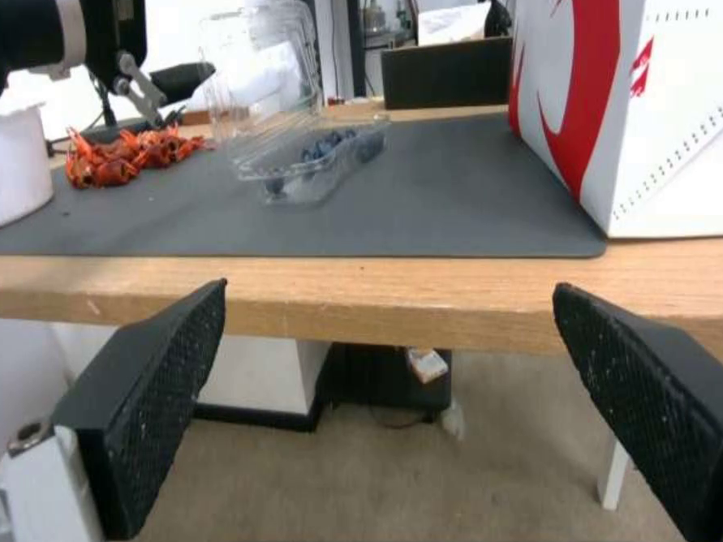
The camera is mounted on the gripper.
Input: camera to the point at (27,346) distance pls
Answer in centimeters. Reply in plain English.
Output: I'd say 131.1 cm.
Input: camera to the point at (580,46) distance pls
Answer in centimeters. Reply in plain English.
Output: I'd say 27.0 cm.
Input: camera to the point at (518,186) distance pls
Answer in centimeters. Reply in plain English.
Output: I'd say 34.5 cm.
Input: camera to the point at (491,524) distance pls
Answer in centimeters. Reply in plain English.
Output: I'd say 96.9 cm.
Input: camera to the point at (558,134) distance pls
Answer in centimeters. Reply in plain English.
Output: I'd say 30.7 cm.
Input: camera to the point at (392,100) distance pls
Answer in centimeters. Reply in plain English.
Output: I'd say 74.0 cm.
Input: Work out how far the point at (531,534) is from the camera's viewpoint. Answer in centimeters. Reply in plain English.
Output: Depth: 94.0 cm.
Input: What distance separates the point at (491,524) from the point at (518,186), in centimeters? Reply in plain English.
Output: It comes to 83.6 cm.
